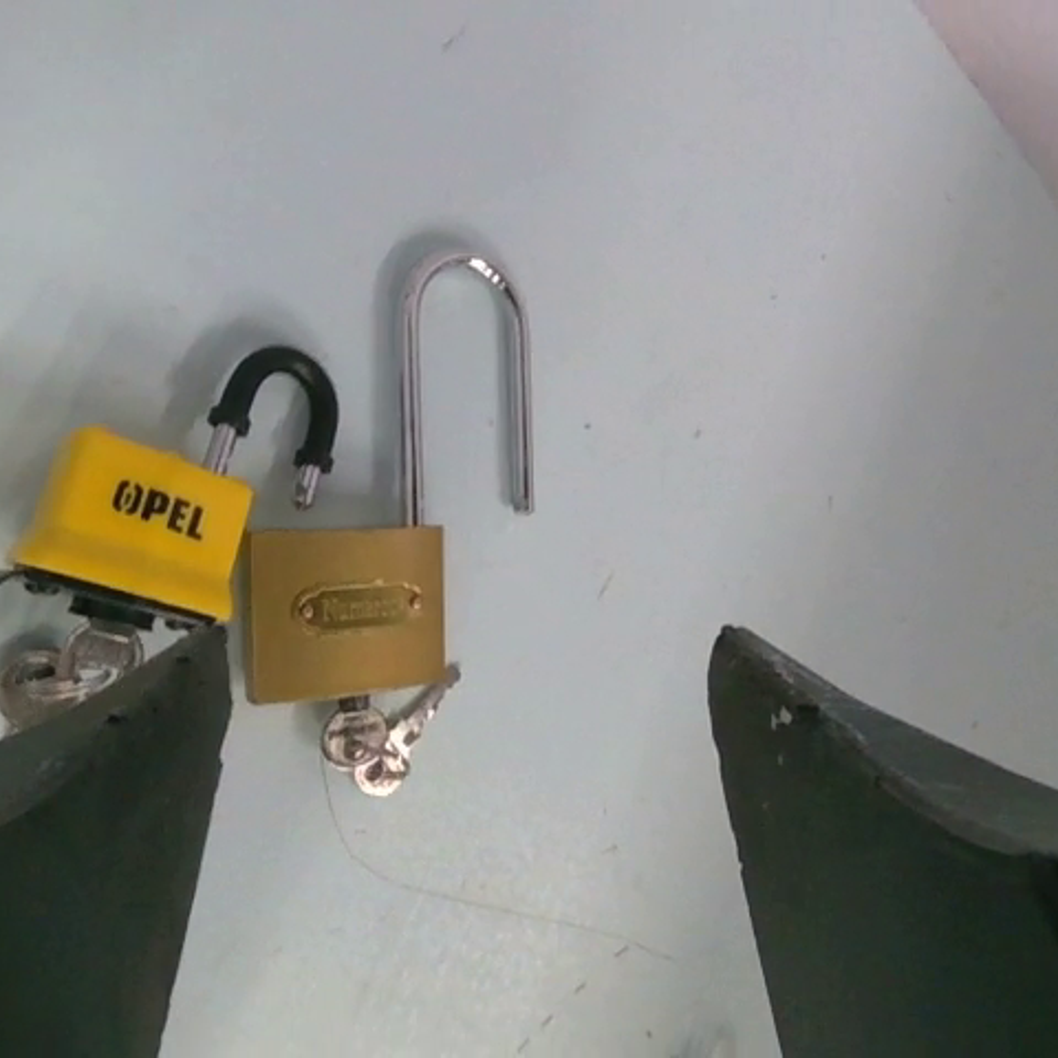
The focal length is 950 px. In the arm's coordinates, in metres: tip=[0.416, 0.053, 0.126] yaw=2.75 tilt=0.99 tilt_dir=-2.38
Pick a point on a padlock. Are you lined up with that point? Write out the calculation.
Padlock: at (342, 583)
Spot straight below the gripper: (251, 605)
Error right in the picture ≈ 0.024 m
Error up in the picture ≈ 0.005 m
Picture right, in the arm's axes = (cos(yaw), sin(yaw)) = (cos(2.75), sin(2.75)) = (-0.924, 0.382)
Picture up, in the arm's axes = (-sin(yaw), cos(yaw)) = (-0.382, -0.924)
Move = error right × picture right + error up × picture up = 0.024 × (-0.924, 0.382) + 0.005 × (-0.382, -0.924) = (-0.024, 0.005) m
Goal = tip + move = (0.416, 0.053) + (-0.024, 0.005) = (0.392, 0.058) m
Length of the move = √((-0.024)² + 0.005²) = 0.025 m
Lined up (within 0.02 m)? 0.025 ≥ 0.02, so no
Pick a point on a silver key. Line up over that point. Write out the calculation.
Silver key: at (382, 772)
Spot straight below the gripper: (251, 605)
Error right in the picture ≈ 0.043 m
Error up in the picture ≈ -0.052 m
Picture right, in the arm's axes = (cos(yaw), sin(yaw)) = (cos(2.75), sin(2.75)) = (-0.924, 0.382)
Picture up, in the arm's axes = (-sin(yaw), cos(yaw)) = (-0.382, -0.924)
Move = error right × picture right + error up × picture up = 0.043 × (-0.924, 0.382) + (-0.052) × (-0.382, -0.924) = (-0.020, 0.064) m
Goal = tip + move = (0.416, 0.053) + (-0.020, 0.064) = (0.396, 0.117) m
Length of the move = √((-0.020)² + 0.064²) = 0.067 m
Lined up already (within 0.02 m)? 0.067 ≥ 0.02, so no
